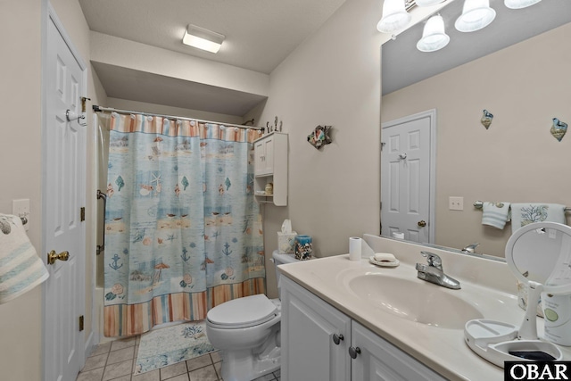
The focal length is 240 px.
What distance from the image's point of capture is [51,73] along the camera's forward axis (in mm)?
1157

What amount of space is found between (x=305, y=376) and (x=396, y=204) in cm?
89

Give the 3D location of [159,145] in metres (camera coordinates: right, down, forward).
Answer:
(-1.15, -0.41, 2.21)

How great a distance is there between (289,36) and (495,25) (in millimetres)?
1427

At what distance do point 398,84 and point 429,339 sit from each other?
1165 millimetres

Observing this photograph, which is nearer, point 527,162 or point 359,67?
point 527,162

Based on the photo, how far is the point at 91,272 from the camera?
1.92 meters

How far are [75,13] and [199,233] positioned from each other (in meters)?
1.78

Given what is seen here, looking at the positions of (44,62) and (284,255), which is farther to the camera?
(284,255)

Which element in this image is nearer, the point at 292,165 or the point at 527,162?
the point at 527,162

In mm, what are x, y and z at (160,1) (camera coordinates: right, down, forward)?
(-824, -1243, 1592)

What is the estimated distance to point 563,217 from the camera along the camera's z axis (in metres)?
0.75

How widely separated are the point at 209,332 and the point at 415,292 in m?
1.24

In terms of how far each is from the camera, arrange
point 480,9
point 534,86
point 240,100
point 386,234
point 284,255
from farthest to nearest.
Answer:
point 240,100, point 284,255, point 386,234, point 480,9, point 534,86

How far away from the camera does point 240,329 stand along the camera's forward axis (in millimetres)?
1490

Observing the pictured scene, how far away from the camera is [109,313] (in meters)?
2.03

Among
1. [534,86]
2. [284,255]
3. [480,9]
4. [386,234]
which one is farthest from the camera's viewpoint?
[284,255]

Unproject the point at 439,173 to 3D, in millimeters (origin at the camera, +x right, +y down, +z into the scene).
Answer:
(680, -75, 1071)

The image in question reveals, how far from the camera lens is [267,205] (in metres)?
2.61

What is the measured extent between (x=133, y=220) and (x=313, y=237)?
1.54 metres

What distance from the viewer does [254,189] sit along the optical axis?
260cm

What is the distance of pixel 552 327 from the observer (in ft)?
1.95

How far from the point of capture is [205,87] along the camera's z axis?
2.35m
